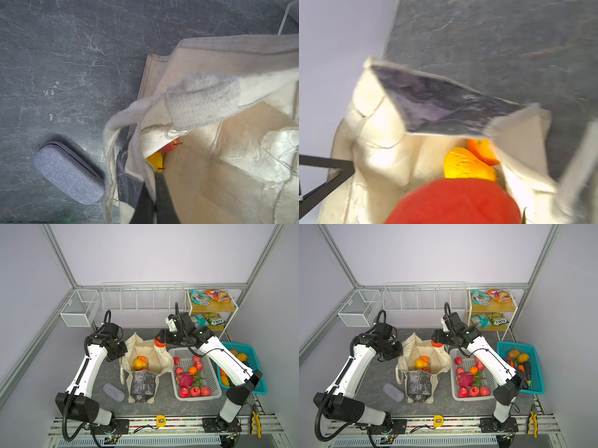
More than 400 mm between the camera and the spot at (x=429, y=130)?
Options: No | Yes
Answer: No
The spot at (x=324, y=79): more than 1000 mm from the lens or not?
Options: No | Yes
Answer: No
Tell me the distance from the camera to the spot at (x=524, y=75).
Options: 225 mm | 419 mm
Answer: 419 mm
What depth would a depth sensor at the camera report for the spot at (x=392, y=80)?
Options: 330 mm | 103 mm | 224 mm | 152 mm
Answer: 224 mm
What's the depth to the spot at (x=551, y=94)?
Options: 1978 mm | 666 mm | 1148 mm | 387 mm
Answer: 387 mm
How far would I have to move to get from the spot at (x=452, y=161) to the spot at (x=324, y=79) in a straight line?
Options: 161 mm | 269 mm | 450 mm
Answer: 450 mm
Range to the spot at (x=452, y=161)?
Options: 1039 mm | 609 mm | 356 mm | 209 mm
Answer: 356 mm
